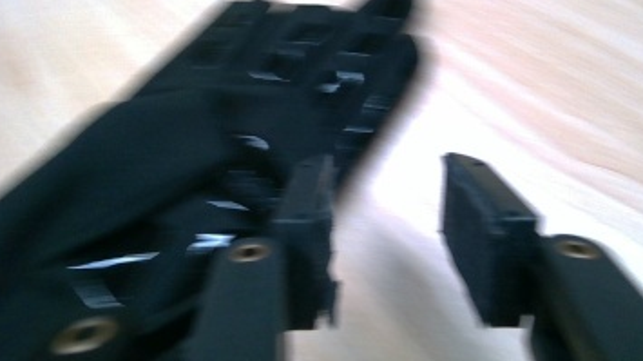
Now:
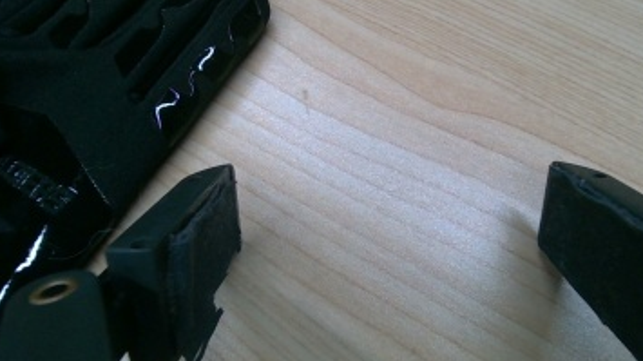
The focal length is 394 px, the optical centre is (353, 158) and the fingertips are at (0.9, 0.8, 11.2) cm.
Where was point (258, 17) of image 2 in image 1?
[415, 65]
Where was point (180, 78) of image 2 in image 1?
[357, 115]
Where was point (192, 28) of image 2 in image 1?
[367, 72]
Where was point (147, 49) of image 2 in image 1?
[332, 89]
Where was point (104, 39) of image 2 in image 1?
[300, 78]
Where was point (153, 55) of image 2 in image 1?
[336, 93]
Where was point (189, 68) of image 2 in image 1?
[364, 106]
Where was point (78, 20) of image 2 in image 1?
[280, 61]
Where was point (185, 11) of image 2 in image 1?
[360, 57]
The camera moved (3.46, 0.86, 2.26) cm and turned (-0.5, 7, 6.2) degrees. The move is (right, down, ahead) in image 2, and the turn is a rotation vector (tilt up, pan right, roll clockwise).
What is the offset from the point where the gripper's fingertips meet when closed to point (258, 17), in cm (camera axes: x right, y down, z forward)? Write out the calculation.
In image 1: (415, 65)
Lens distortion: small
Corrected for the turn = (415, 65) rotated by (0.5, -7, -6.2) degrees = (356, 59)
Parallax in x = 356 - 258 = 98 px
Pixels from centre = 356 - 353 = 3 px
Depth = (focal length · move right - pixels from centre · move ahead) / parallax = (394 · 3.46 - 3 · 2.26) / 98 = (1363.24 - 6.78) / 98 = 1356.46 / 98 = 13.8 cm
Right of the camera = (x - centre x) · depth / focal length = (258 - 353) · 13.8 / 394 = -3.3 cm
Down from the camera = (y - centre y) · depth / focal length = (17 - 158) · 13.8 / 394 = -4.9 cm
Offset = (right, down, depth) - fingertips = (-3.3, -4.9, 13.8) - (0.9, 0.8, 11.2) = (-4.2, -5.7, 2.6) cm
Would closing now pinch that exact spot? no
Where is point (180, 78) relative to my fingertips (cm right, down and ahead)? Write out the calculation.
In image 1: (357, 115)
Lens distortion: small
Corrected for the turn = (357, 115) rotated by (0.5, -7, -6.2) degrees = (304, 114)
Parallax in x = 304 - 180 = 124 px
Pixels from centre = 304 - 353 = -49 px
Depth = (focal length · move right - pixels from centre · move ahead) / parallax = (394 · 3.46 - (-49) · 2.26) / 124 = (1363.24 - (-110.74)) / 124 = 1473.98 / 124 = 11.9 cm
Right of the camera = (x - centre x) · depth / focal length = (180 - 353) · 11.9 / 394 = -5.2 cm
Down from the camera = (y - centre y) · depth / focal length = (78 - 158) · 11.9 / 394 = -2.4 cm
Offset = (right, down, depth) - fingertips = (-5.2, -2.4, 11.9) - (0.9, 0.8, 11.2) = (-6.1, -3.2, 0.7) cm
Would closing now pinch that exact spot? no
